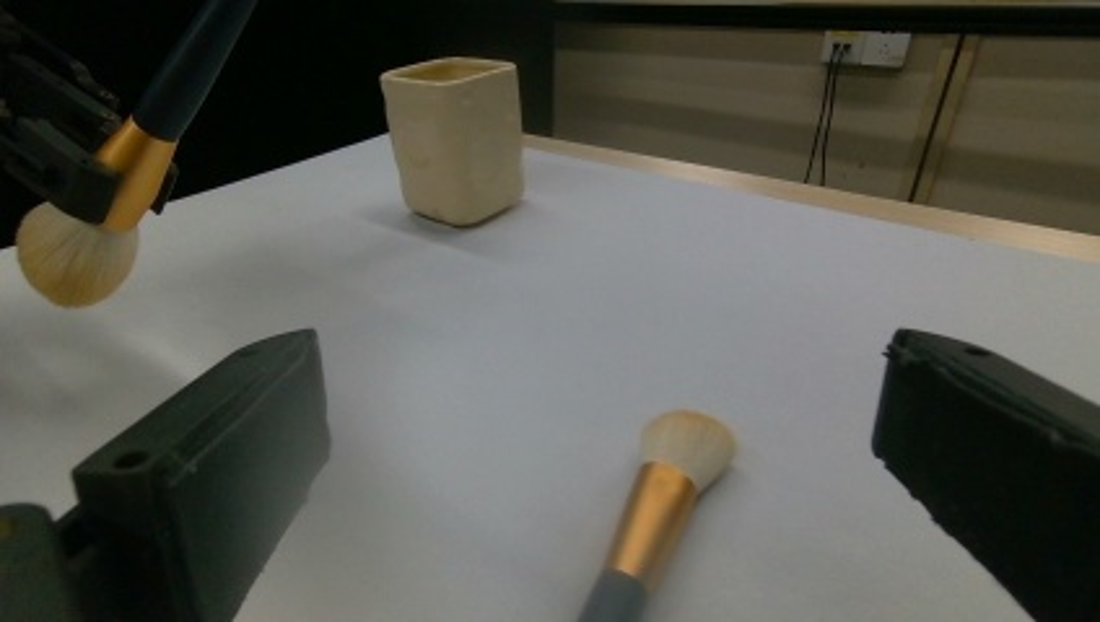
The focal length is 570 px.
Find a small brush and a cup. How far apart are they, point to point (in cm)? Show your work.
Small brush: at (662, 511), depth ≈ 19.5 cm
Cup: at (455, 138), depth ≈ 39.4 cm
Difference in the image plane ≈ 21.7 cm
Depth difference = 39.4 - 19.5 = 19.9 cm
Total distance = √(difference in the image plane² + depth difference²) = √(21.7² + 19.9²) = 29.4 cm
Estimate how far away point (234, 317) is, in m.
0.346
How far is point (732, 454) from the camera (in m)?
0.219
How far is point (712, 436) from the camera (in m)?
0.215
